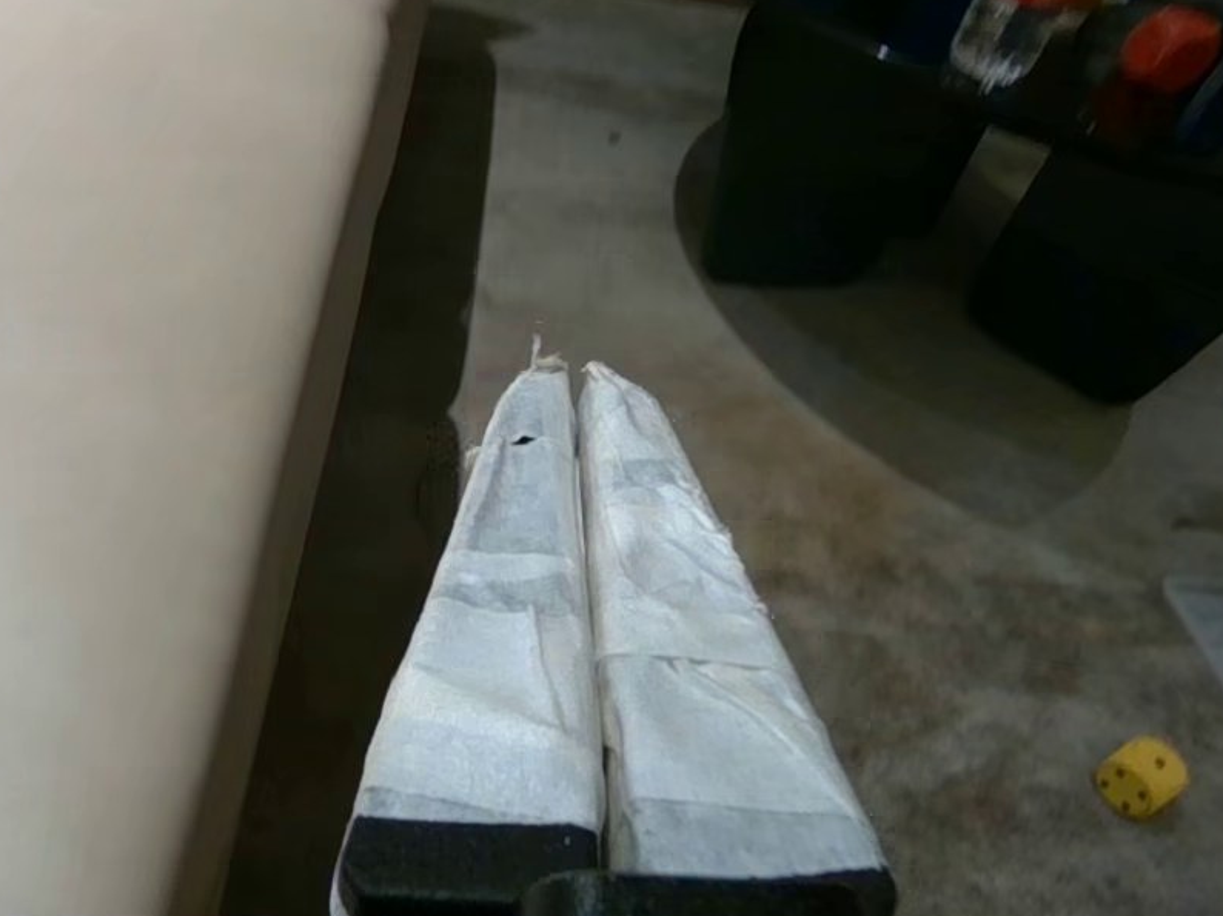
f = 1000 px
Compute the depth of the red die @ (1169,45) in camera coordinates. No need to be exact.
82 cm
Quick check: width of the yellow die @ (1139,776)? No need to be exact.
7 cm
From this vantage point, how far off is the yellow die @ (1139,776)? No need to be exact.
83 cm
